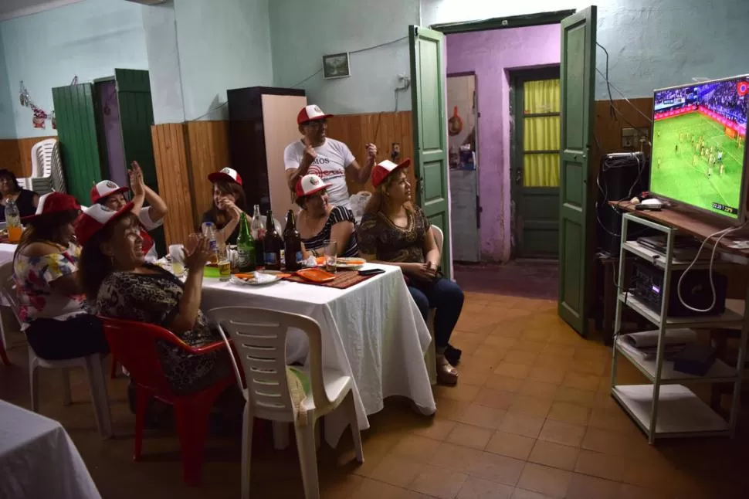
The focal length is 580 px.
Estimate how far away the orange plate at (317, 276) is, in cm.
263.3
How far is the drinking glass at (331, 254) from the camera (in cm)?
271.7
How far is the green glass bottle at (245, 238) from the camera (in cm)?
287.9
